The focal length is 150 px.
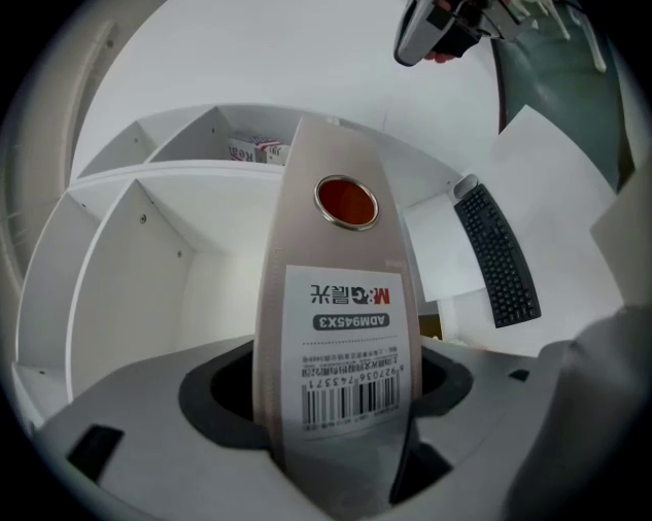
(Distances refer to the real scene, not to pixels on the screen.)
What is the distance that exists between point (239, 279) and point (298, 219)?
30.3 centimetres

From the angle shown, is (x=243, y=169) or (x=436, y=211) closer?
(x=243, y=169)

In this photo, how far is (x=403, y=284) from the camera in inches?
3.31

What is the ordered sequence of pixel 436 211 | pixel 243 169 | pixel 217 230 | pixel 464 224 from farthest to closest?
pixel 436 211 > pixel 464 224 > pixel 217 230 > pixel 243 169

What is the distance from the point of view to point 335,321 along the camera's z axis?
75 mm

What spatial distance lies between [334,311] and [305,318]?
15 mm

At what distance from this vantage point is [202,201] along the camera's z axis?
0.579 ft

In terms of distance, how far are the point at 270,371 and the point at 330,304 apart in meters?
0.044

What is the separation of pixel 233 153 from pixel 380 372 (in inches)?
20.25

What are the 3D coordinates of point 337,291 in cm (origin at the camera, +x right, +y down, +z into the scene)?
(0.6, 1.7, 8.1)

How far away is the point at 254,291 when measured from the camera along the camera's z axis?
329 mm

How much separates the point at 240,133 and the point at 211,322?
458mm

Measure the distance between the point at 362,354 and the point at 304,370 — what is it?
0.030 m

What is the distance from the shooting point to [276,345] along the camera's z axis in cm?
6.8

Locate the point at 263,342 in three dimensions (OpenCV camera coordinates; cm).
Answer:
(-3.0, 4.0, 6.7)

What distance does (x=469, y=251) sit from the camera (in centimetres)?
41.1

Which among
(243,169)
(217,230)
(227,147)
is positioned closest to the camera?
(243,169)

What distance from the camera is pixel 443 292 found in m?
0.453

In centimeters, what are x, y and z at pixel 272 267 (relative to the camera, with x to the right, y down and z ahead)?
(-2.9, 0.4, 8.1)

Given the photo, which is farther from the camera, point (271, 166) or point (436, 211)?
point (436, 211)

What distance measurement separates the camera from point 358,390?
0.064m

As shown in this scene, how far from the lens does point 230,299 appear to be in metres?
0.308

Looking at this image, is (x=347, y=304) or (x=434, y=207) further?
(x=434, y=207)
